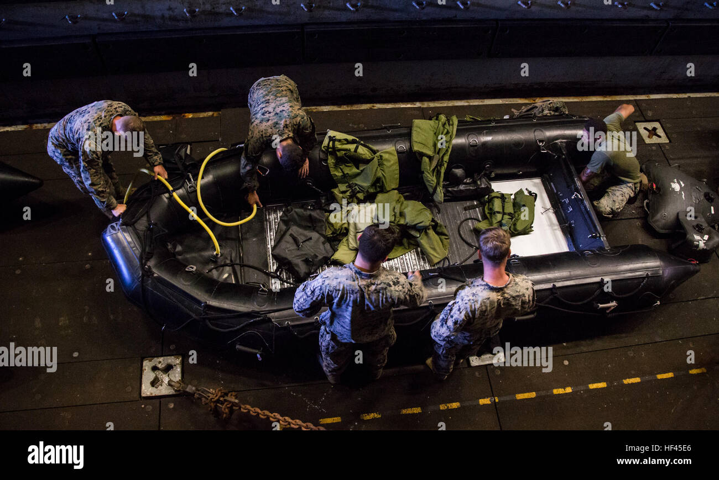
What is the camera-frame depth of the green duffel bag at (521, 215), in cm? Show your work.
Edge pixels: (526, 189), (520, 235)
Physical size across the view ≈ 35.3 cm
Size in the image = sqrt((526 - 520)^2 + (235 - 189)^2) = 46 px
Focal length ≈ 480 px
Distance from the camera = focal length * physical size / size in the image = 480 * 35.3 / 46 = 368.3 cm
